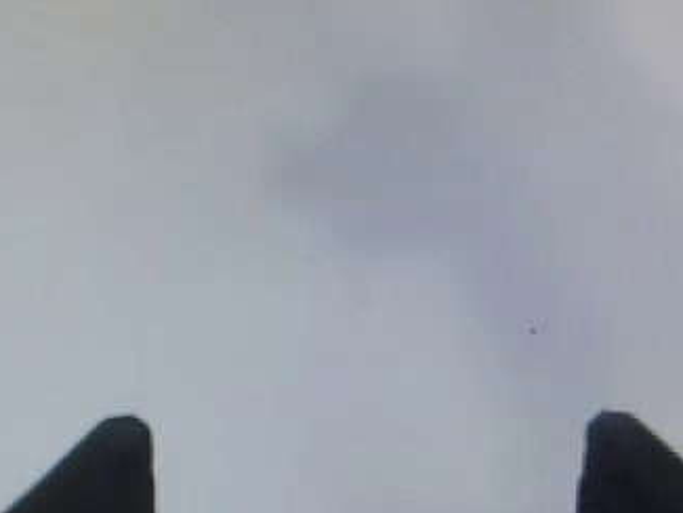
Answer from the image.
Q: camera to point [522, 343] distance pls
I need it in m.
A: 0.370 m.
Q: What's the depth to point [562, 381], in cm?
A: 36.8 cm.
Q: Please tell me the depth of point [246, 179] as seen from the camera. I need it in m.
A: 0.373 m.
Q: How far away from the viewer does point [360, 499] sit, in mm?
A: 351 mm.
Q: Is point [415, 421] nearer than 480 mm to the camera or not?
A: Yes.
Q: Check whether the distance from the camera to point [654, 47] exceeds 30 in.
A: No.
